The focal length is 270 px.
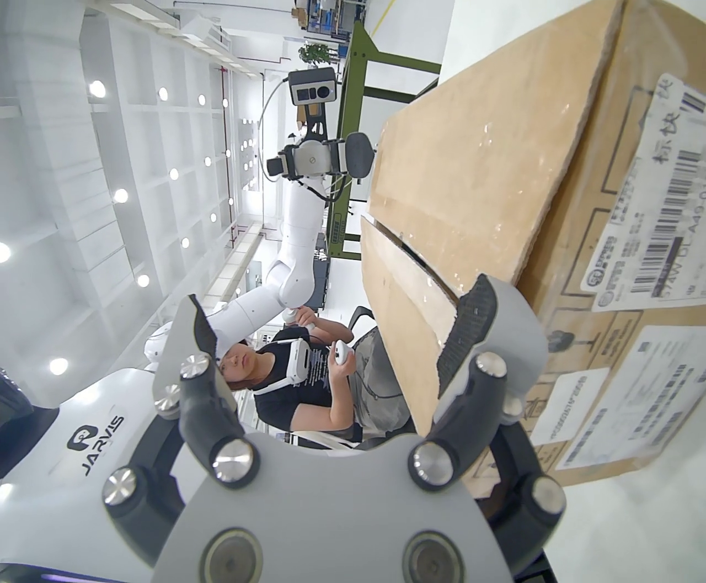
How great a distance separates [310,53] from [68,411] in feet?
23.777

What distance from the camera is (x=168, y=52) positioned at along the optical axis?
4.761 metres

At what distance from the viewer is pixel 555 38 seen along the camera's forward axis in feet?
0.248

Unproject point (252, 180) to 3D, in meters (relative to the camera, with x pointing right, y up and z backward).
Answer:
(-2.310, 2.604, -6.830)

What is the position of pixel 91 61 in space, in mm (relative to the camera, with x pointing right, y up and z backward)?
(-3898, 3444, -3682)

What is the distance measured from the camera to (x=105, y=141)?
4.040 meters

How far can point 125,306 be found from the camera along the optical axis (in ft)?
14.557

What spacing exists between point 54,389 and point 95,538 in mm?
4884

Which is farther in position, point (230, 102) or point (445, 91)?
point (230, 102)

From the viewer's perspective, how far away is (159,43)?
4536 millimetres

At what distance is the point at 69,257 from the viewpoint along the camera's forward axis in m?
3.766

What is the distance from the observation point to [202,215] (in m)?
6.200

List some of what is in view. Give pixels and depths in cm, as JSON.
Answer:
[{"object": "box", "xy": [469, 165], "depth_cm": 12.7}]

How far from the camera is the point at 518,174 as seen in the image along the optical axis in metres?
0.093

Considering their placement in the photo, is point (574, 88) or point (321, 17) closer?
point (574, 88)

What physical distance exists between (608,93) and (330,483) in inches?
4.88

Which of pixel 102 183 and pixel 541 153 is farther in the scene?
pixel 102 183

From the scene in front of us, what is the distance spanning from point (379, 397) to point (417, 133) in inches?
29.51
